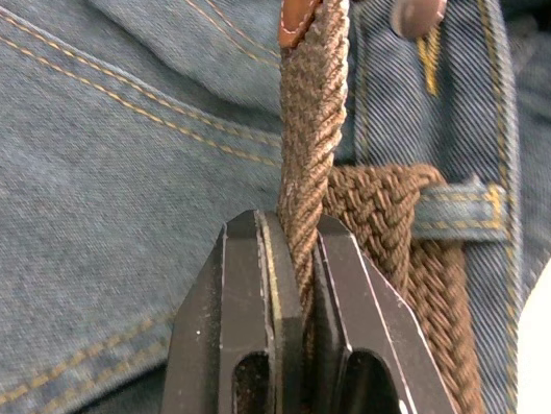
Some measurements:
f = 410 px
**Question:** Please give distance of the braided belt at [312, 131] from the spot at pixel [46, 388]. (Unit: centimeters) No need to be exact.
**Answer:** 8 cm

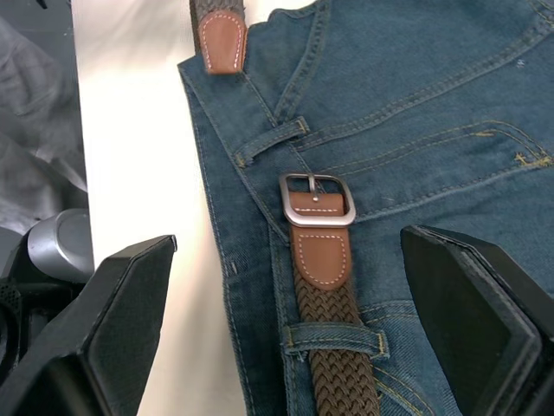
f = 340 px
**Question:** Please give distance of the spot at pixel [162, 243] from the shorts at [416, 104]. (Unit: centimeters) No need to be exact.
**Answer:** 21 cm

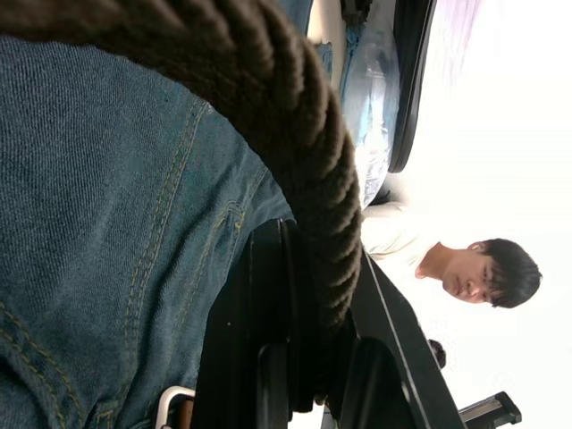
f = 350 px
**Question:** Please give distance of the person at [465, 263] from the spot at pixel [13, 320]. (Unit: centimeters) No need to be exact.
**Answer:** 102 cm

